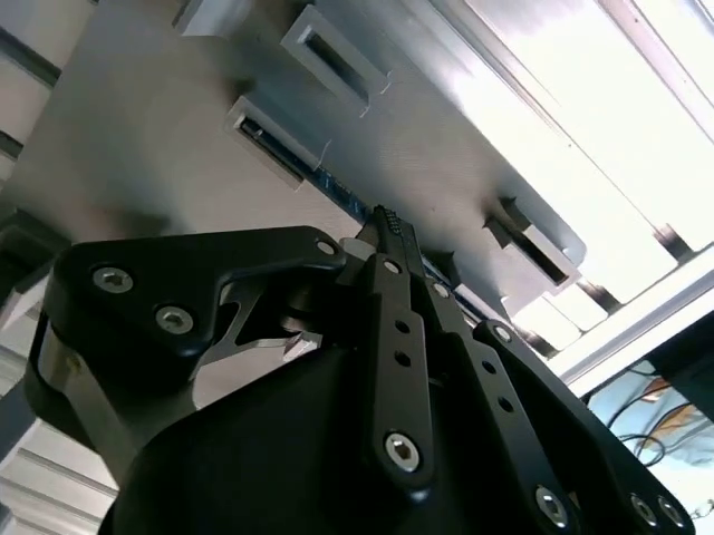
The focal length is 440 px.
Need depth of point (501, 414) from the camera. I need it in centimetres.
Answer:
8.0cm
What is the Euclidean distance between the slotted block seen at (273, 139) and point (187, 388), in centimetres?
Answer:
10.3cm
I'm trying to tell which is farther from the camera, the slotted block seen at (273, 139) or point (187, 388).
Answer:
the slotted block seen at (273, 139)
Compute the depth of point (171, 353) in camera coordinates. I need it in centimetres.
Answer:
6.8cm
